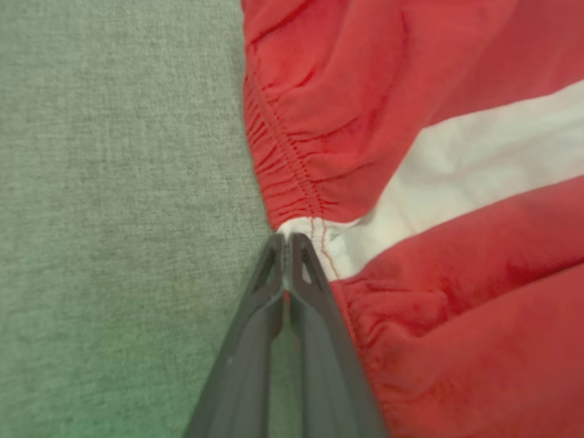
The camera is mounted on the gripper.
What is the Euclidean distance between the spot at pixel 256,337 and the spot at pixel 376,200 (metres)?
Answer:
Around 0.063 m.
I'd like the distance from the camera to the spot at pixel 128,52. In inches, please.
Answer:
Around 4.3 in.
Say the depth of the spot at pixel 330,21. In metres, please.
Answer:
Around 0.117 m.
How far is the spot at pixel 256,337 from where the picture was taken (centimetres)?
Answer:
Around 6.7 cm.
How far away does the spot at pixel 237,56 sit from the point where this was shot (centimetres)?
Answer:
Around 12.1 cm.
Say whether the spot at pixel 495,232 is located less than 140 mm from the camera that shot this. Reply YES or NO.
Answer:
YES.
